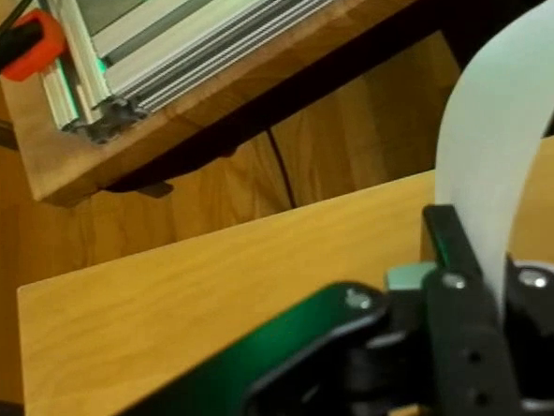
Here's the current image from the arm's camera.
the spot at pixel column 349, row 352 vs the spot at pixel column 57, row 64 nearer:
the spot at pixel column 349, row 352
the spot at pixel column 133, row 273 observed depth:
367 mm
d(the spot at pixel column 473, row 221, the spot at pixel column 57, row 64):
295 mm
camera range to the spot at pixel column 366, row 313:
117 mm
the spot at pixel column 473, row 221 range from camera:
150 mm
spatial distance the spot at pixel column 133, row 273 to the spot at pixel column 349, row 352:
267 mm
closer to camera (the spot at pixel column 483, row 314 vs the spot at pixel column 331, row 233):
the spot at pixel column 483, row 314
